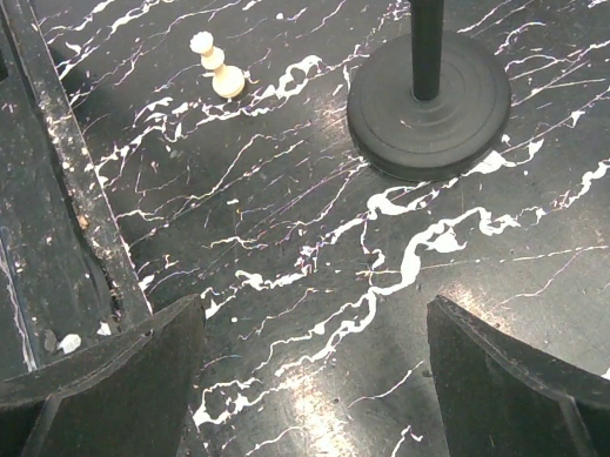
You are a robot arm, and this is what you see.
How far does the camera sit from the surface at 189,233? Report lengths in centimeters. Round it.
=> 34
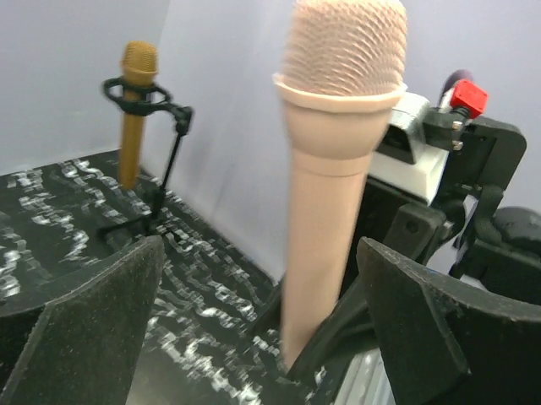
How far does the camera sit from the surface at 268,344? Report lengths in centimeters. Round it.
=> 61
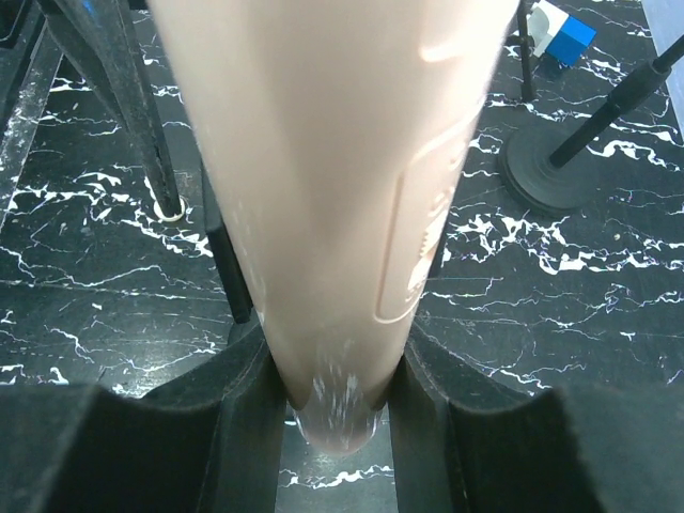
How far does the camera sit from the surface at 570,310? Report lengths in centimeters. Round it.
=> 40
